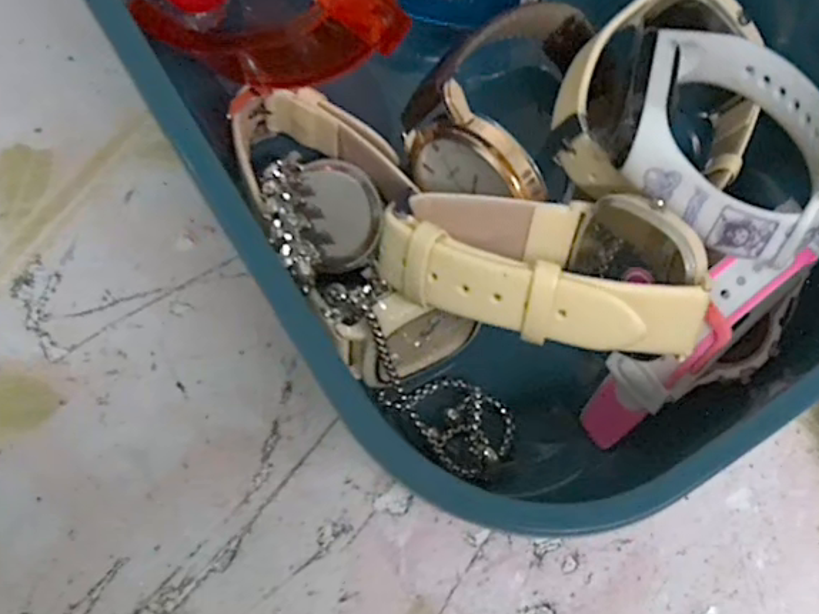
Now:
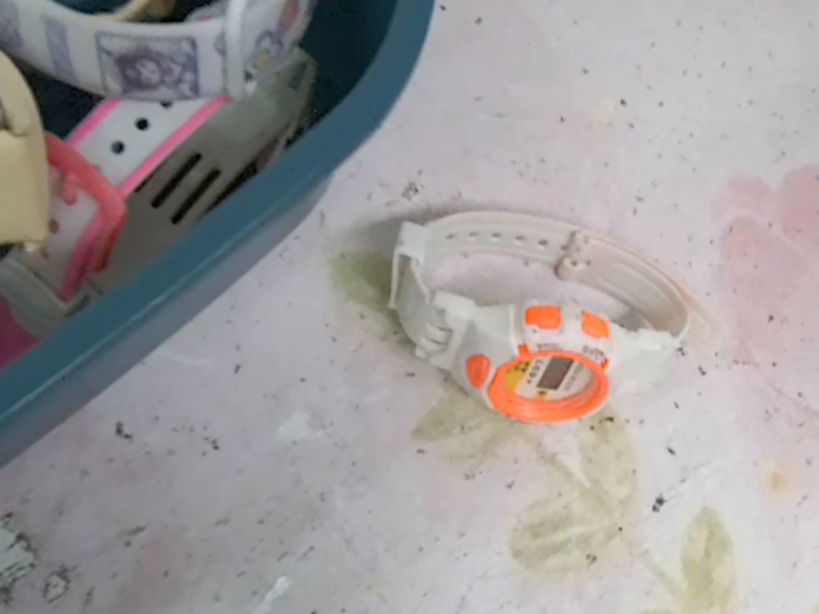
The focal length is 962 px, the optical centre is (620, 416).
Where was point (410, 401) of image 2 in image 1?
out of view
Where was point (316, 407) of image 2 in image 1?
[757, 488]
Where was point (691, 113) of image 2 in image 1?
out of view
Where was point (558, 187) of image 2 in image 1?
out of view
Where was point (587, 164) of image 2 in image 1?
out of view
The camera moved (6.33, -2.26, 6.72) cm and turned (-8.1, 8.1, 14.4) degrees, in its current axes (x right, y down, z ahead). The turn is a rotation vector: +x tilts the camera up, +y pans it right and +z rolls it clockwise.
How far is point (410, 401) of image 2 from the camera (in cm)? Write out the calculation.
In image 1: out of view, so can't triangulate
Estimated depth ~ 21.1 cm
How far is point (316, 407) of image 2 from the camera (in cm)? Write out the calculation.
In image 1: (757, 488)
Lens distortion: small
Without the rotation = (757, 488) rotated by (8.1, -8.1, -14.4) degrees = (618, 334)
Parallax in x = 618 - 316 = 302 px
Pixels from centre = 618 - 620 = -2 px
Depth = (focal length * move right - pixels from centre * move ahead) / parallax = (962 * 6.33 - (-2) * 6.72) / 302 = (6089.46 - (-13.44)) / 302 = 6102.9 / 302 = 20.2 cm
